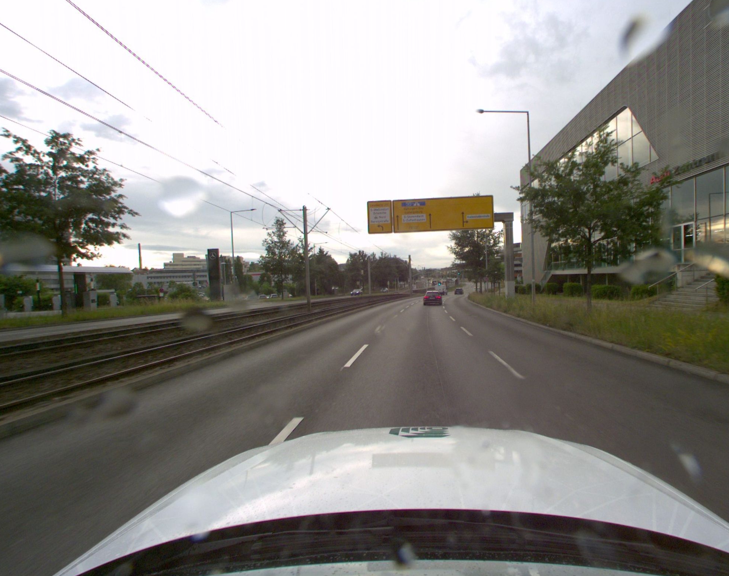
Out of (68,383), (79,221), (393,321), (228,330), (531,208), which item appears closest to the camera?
(68,383)

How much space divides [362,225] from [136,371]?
22763mm

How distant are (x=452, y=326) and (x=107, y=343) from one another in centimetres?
1158

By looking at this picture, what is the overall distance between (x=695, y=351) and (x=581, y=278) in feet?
119

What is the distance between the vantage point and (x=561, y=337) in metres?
10.8

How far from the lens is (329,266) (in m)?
79.6

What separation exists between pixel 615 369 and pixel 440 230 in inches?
894

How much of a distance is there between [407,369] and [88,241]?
25589 mm

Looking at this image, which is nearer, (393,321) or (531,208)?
(531,208)

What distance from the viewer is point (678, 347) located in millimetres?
6650

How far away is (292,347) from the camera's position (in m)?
9.98

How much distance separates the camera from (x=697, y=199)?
23.6 meters

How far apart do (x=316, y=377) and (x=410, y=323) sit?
10081 mm

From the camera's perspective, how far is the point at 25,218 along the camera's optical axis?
23.2 m

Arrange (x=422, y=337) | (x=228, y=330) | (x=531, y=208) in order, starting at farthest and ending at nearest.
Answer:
1. (x=228, y=330)
2. (x=531, y=208)
3. (x=422, y=337)

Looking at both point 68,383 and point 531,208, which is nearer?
point 68,383

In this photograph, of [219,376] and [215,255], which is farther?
[215,255]

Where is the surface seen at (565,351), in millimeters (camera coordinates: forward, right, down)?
(8120, 4894, 1538)

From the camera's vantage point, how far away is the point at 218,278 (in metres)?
58.1

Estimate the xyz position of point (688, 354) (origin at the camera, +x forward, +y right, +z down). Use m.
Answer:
(6.31, 6.45, 1.30)

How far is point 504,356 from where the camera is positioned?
8.04 meters

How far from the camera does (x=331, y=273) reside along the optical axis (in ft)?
260

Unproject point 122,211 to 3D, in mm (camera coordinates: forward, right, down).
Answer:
(27079, -16133, -5113)
